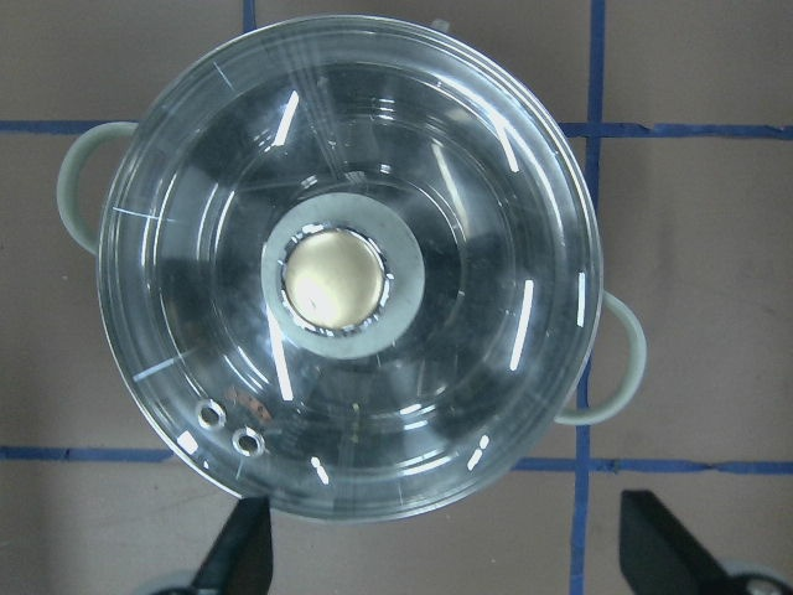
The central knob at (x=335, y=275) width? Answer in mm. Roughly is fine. 38 mm
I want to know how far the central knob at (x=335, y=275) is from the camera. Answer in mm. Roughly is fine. 218 mm
